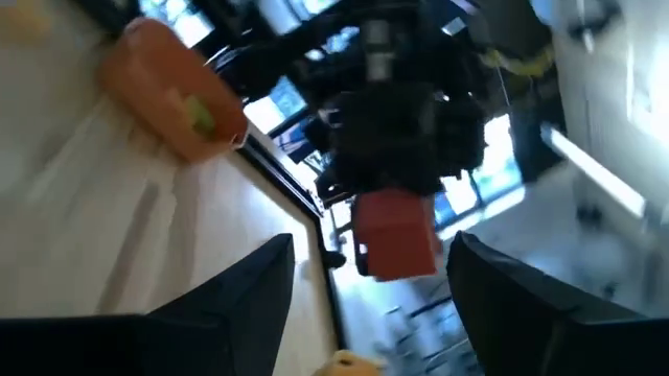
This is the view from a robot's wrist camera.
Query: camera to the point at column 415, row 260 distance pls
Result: 176 mm
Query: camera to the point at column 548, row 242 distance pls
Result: 4269 mm
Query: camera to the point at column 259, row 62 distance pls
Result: 550 mm
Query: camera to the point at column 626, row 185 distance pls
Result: 3378 mm
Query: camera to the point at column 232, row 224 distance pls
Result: 527 mm
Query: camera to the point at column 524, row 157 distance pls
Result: 4167 mm
